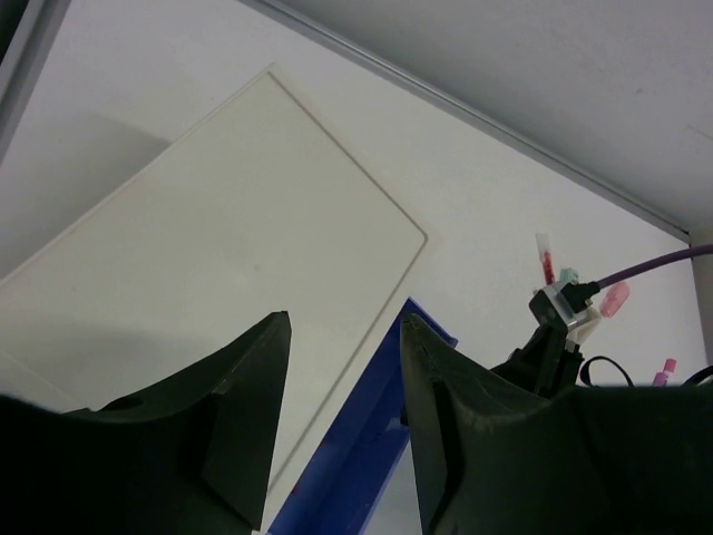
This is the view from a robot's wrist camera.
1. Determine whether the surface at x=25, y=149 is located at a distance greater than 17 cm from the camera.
yes
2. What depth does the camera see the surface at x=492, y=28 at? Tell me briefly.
Roughly 54.9 cm.
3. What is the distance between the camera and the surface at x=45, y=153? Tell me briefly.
It's roughly 34.8 cm from the lens.
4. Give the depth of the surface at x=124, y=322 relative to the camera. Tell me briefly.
20.9 cm or so.
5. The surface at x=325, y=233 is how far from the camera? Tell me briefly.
27.8 cm.
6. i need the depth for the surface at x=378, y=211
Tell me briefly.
30.3 cm or so.
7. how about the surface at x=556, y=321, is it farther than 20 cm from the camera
yes
